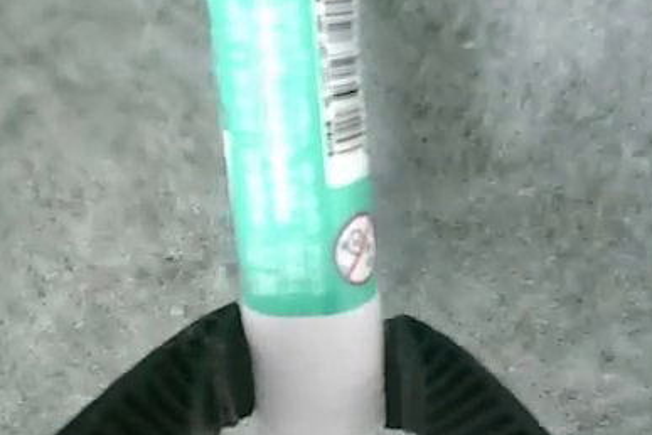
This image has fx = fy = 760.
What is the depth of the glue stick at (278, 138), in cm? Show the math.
Actual span ≈ 2.1 cm
Edge pixels: (224, 142), (365, 132)
Apparent span = sqrt((365 - 224)^2 + (142 - 132)^2) = 141 px
Depth = focal length * actual span / apparent span = 760 * 2.1 / 141 = 11.3 cm
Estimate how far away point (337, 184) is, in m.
0.111
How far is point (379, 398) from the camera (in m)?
0.125
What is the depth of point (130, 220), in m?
0.153
